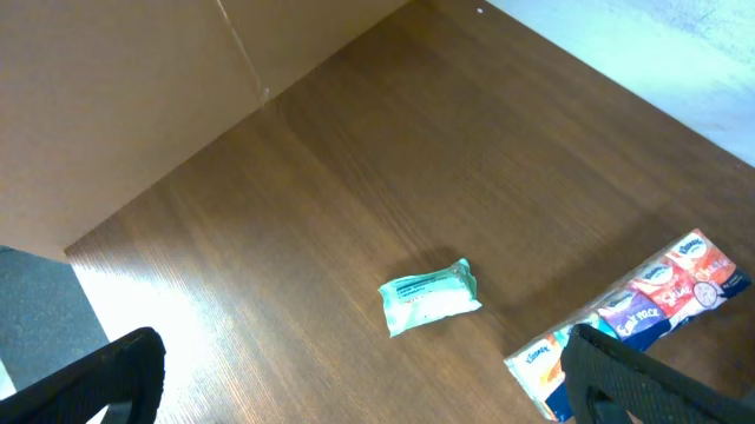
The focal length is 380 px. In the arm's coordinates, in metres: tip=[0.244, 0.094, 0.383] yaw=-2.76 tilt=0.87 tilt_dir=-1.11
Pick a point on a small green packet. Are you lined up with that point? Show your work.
Small green packet: at (426, 298)
Spot straight below the gripper: (405, 374)
Offset right in the picture ≈ 0.027 m
Offset up in the picture ≈ 0.083 m
Picture right, in the arm's axes = (cos(yaw), sin(yaw)) = (cos(-2.76), sin(-2.76)) = (-0.928, -0.372)
Picture up, in the arm's axes = (-sin(yaw), cos(yaw)) = (0.372, -0.928)
Move = offset right × picture right + offset up × picture up = 0.027 × (-0.928, -0.372) + 0.083 × (0.372, -0.928) = (0.006, -0.087) m
Goal = tip + move = (0.244, 0.094) + (0.006, -0.087) = (0.250, 0.007) m
Length of the move = √(0.006² + (-0.087)²) = 0.087 m
Lined up (within 0.02 m)? 0.087 ≥ 0.02, so no
